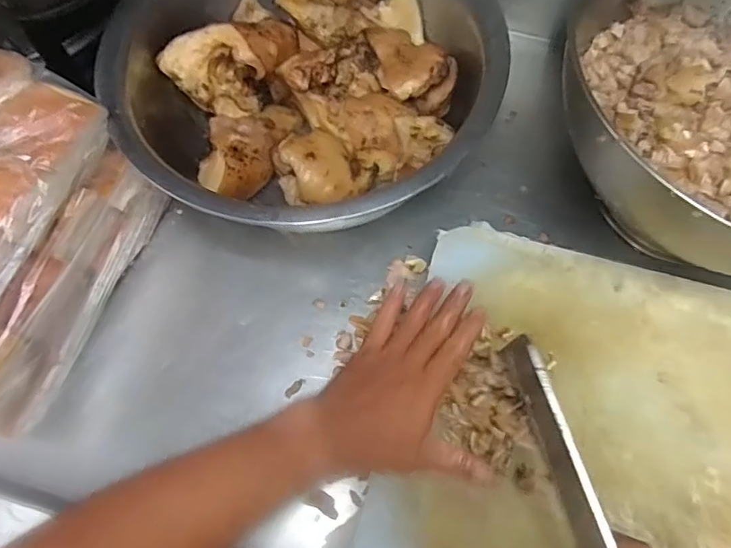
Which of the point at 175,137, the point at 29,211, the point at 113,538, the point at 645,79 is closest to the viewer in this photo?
the point at 113,538

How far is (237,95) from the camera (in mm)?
593

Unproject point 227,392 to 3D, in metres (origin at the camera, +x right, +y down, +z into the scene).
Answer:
(-0.185, 0.161, 0.721)

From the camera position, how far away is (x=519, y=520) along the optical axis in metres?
0.41

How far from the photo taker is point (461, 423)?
427mm

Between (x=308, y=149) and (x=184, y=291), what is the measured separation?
0.819 feet

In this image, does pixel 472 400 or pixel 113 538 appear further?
pixel 472 400

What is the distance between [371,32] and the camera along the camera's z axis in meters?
0.60

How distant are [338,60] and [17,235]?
347mm

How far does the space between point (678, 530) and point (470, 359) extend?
21.3cm

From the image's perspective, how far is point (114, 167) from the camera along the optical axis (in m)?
0.50

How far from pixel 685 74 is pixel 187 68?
0.48 m

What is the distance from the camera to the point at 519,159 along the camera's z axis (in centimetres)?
62.9

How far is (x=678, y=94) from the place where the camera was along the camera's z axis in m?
0.46

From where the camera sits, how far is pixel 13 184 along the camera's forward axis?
427 millimetres

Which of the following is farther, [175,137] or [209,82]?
[175,137]

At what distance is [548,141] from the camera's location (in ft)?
2.07

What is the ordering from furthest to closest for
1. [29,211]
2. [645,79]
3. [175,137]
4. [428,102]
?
[175,137] → [428,102] → [645,79] → [29,211]

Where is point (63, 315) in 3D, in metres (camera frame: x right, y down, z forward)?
(-0.272, 0.038, 0.489)

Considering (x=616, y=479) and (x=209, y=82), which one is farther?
(x=209, y=82)

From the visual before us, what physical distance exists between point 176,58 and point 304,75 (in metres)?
0.14

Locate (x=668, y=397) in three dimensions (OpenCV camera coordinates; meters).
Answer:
(0.269, 0.109, 0.456)

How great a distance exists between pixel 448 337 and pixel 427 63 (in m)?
0.28
